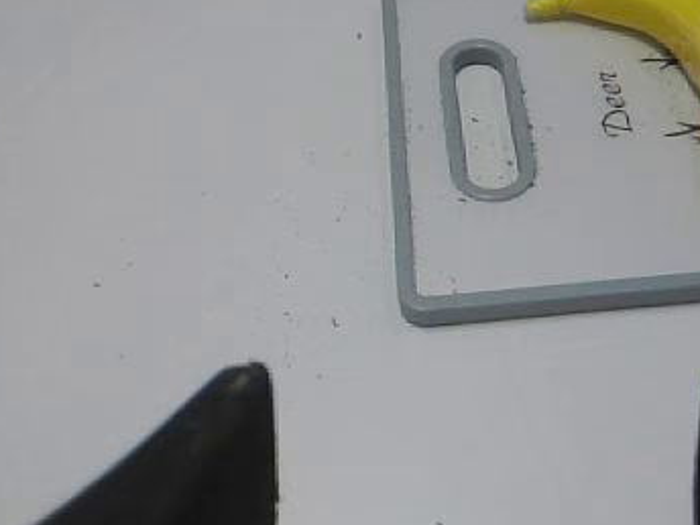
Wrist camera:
> Determine the axial distance between the fingertips and the banana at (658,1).
Roughly 39.0 centimetres ahead of the tips.
> lateral offset of the banana from the gripper fingers?
From here, 9.1 centimetres to the right.
